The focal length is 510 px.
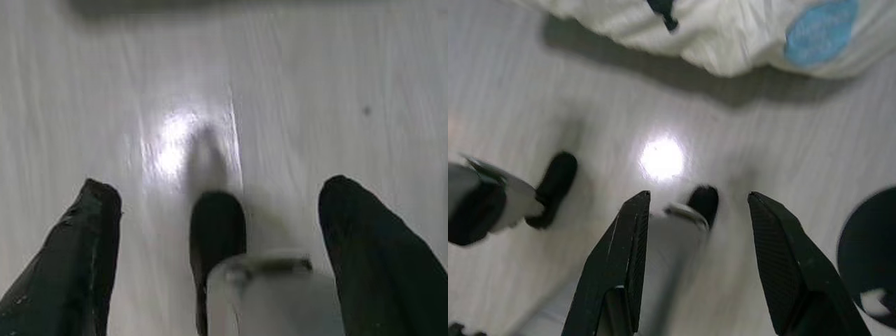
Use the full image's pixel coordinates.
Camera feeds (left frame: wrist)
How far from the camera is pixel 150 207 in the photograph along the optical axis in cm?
64.3

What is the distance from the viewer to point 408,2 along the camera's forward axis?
2.104ft

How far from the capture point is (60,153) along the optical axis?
63.0 cm

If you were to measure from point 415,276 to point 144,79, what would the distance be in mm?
580

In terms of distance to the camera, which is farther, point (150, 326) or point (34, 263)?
point (150, 326)

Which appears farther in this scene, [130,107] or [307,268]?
[130,107]

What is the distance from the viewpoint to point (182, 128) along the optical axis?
0.639m

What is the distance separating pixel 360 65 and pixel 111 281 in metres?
0.603

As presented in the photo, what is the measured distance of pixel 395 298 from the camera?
0.251 ft

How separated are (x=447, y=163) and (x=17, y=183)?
536mm

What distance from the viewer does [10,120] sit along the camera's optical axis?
2.043 ft

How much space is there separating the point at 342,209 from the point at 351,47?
1.901ft

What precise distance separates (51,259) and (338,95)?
0.602m

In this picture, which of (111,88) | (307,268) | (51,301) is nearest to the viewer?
(51,301)

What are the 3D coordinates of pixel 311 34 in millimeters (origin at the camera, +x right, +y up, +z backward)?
(106, 164, -637)

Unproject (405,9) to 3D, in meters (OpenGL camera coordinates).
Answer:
(0.219, 0.193, -0.642)

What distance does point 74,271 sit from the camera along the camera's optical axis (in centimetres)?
7.4

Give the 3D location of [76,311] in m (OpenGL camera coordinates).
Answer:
(-0.020, -0.020, -0.069)

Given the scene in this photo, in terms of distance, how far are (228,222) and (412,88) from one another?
277mm

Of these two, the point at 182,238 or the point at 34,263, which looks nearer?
the point at 34,263

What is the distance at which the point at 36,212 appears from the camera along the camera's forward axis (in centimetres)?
63.4

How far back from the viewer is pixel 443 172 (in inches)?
25.96

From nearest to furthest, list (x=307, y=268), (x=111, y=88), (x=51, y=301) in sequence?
(x=51, y=301), (x=307, y=268), (x=111, y=88)
